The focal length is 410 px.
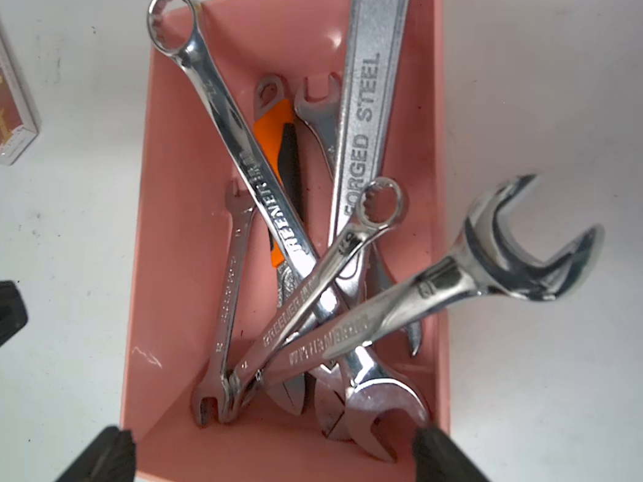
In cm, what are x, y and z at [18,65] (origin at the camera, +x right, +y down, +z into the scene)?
(-32.3, -17.4, 38.7)

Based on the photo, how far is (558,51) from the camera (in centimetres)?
24.5

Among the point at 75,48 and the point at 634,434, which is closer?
the point at 634,434

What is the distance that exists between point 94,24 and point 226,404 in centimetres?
34.5

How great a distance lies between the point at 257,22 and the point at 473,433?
0.24 m

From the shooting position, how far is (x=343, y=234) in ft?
0.68

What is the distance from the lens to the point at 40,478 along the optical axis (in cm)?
32.4

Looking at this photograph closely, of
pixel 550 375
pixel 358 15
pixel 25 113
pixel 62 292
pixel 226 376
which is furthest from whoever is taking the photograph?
pixel 25 113

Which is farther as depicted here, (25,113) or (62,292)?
(25,113)

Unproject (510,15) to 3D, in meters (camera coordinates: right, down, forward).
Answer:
(0.108, -0.124, 0.254)

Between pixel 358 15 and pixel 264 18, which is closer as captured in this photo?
pixel 358 15

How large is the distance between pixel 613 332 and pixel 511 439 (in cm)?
7.0

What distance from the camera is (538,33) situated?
0.816 ft

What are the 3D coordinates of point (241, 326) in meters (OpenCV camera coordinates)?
(-0.056, 0.054, 0.282)

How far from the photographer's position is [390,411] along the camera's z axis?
0.720 ft

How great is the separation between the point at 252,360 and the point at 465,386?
0.387 ft

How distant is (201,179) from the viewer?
268mm

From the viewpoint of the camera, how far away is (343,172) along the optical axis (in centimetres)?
20.7

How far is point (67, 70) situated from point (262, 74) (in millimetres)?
229

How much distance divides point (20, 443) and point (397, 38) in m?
0.41

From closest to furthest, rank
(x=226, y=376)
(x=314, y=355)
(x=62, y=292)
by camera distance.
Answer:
(x=314, y=355), (x=226, y=376), (x=62, y=292)

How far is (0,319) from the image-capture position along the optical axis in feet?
0.38

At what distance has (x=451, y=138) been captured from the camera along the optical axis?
0.841ft
